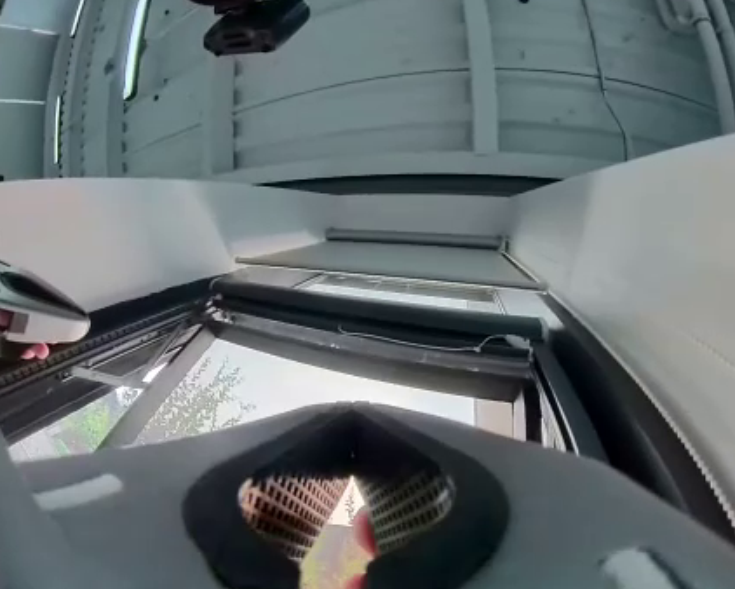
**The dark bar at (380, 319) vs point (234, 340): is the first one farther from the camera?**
no

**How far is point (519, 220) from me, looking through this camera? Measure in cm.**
~76.6 centimetres

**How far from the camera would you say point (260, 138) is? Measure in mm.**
~1556 millimetres

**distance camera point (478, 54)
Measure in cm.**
~88.0 centimetres

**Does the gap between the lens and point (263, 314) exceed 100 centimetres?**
no

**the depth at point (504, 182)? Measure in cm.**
~102.3 centimetres

